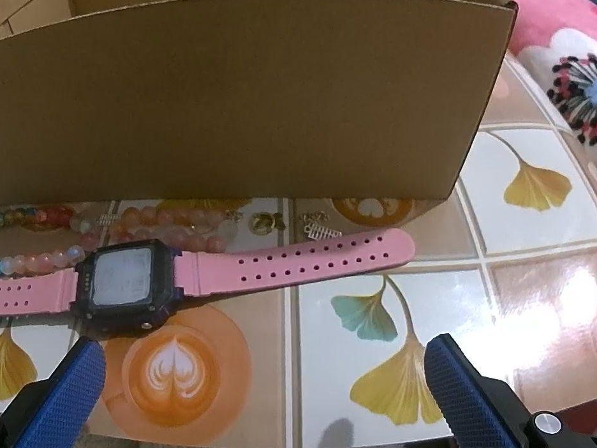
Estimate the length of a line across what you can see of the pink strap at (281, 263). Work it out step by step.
Real span ~ 11.5 cm
Endpoints: (174, 276), (415, 249)
Span in pixels = sqrt((415 - 174)**2 + (276 - 249)**2) = 243 px
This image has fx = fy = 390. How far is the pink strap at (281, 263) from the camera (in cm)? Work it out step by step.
Distance = focal length * real span / span in pixels = 390 * 11.5 / 243 = 18.5 cm
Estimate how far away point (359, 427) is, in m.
0.14
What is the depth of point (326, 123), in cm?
16.2
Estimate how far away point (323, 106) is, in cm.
15.4
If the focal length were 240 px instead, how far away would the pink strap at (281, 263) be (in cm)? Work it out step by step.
Distance = focal length * real span / span in pixels = 240 * 11.5 / 243 = 11.4 cm
